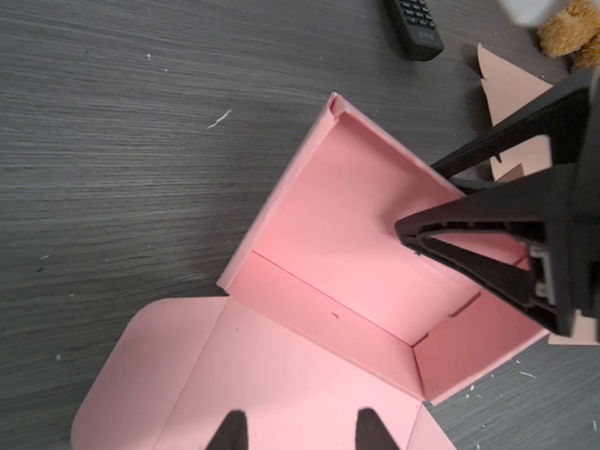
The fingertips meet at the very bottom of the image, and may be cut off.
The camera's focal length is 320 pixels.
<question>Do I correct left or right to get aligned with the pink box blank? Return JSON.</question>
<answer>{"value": "right"}</answer>
